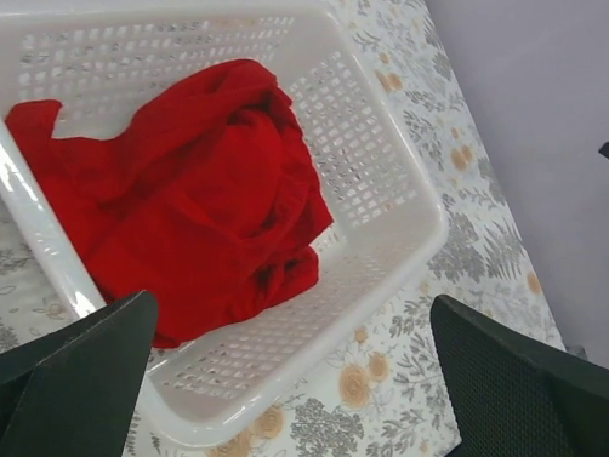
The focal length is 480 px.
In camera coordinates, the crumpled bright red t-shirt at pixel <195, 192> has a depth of 33.3 centimetres.
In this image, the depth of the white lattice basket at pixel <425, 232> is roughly 45.2 centimetres.
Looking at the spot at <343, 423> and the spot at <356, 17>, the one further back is the spot at <356, 17>.
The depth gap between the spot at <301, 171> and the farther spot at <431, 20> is 47.9 centimetres.
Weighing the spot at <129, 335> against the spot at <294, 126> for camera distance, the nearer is the spot at <129, 335>.
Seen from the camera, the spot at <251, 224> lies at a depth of 33.3 centimetres.
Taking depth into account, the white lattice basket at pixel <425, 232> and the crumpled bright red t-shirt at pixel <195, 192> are 22.6 centimetres apart.
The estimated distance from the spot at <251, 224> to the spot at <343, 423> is 21.9 centimetres.
